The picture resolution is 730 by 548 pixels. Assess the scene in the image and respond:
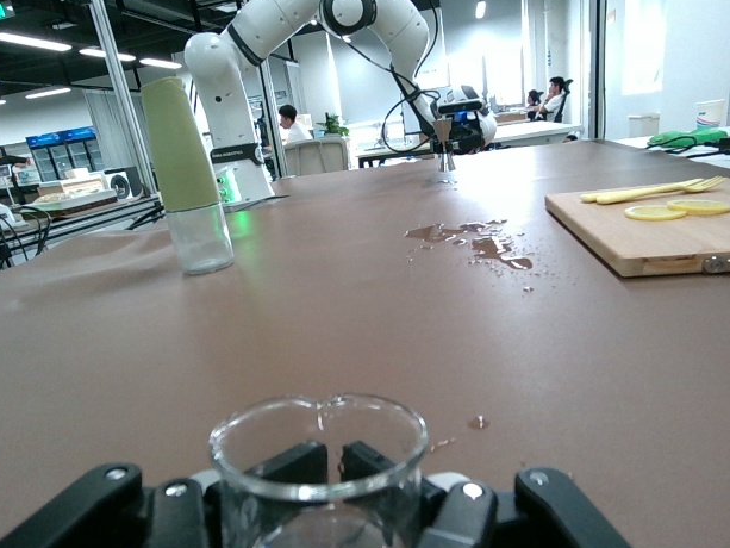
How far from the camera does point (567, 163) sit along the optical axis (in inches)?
43.45

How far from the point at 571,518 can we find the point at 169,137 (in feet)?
1.889

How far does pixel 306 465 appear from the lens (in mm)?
126

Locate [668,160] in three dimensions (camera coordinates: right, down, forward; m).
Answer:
(0.631, -0.236, 0.943)

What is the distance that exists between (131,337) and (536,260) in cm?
39.0

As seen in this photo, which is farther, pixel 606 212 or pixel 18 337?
pixel 606 212

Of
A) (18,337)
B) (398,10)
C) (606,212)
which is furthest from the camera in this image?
(398,10)

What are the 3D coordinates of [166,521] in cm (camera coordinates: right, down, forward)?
(-4.3, 5.3, 9.8)

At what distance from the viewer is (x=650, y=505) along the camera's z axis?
0.554 feet

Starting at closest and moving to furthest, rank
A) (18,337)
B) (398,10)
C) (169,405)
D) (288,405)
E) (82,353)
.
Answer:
1. (288,405)
2. (169,405)
3. (82,353)
4. (18,337)
5. (398,10)

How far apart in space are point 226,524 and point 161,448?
0.599 feet

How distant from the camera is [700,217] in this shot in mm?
456

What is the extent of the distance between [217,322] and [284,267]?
0.514ft

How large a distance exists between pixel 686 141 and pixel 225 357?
126.5cm

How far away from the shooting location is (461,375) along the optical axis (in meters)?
0.275

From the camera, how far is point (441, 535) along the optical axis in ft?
0.315

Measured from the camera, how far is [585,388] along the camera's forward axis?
0.800ft

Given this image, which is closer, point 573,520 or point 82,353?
point 573,520

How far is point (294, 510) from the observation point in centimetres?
10.3

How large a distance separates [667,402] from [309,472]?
191 mm

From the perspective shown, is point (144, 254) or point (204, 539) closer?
point (204, 539)

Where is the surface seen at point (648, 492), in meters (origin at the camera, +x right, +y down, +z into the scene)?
(0.110, 0.085, 0.175)

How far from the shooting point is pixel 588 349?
0.925 ft
